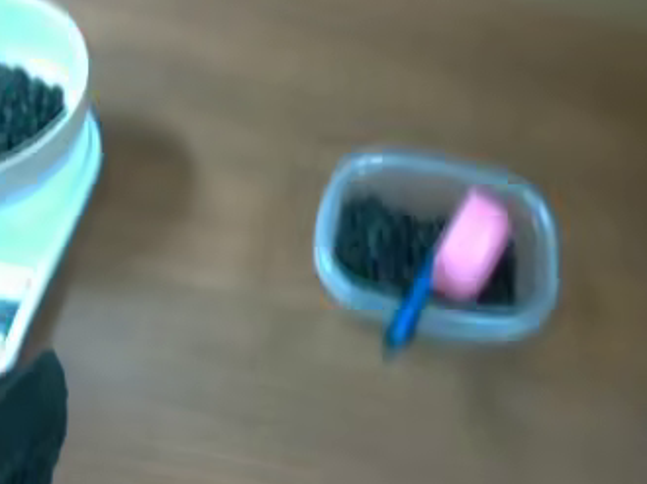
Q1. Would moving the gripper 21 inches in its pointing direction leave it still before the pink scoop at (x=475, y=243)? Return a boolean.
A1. false

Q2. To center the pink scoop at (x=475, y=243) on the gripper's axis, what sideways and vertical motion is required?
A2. Aligning the claw with the pink scoop at (x=475, y=243) in the gripper's frame takes 2.5 inches right and 5.9 inches down.

